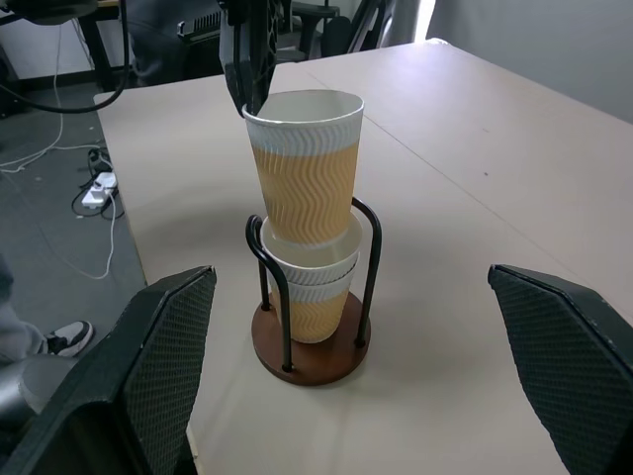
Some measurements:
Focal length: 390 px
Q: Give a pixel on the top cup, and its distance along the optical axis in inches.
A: (305, 166), 8.3 inches
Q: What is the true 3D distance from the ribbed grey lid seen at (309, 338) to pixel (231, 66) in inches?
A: No ribbed grey lid in view, so I can't say.
